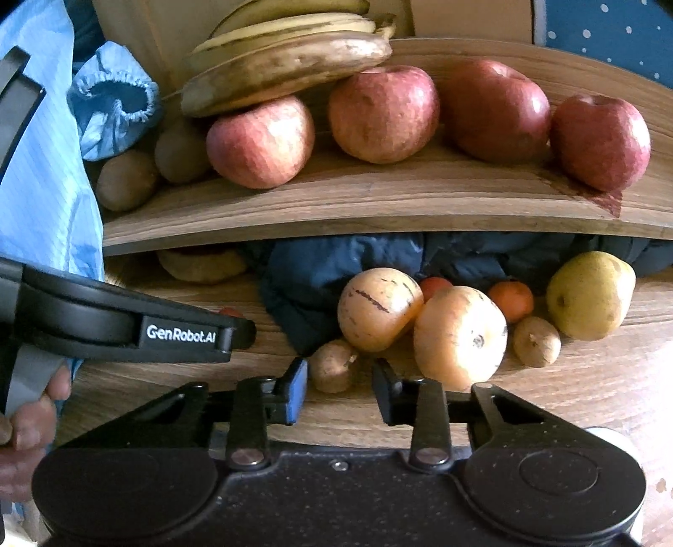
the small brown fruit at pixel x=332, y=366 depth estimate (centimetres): 16
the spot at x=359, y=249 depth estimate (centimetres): 17
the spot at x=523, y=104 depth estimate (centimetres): 12
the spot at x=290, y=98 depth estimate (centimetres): 15
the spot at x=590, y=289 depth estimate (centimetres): 13
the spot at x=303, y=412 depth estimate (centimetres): 16
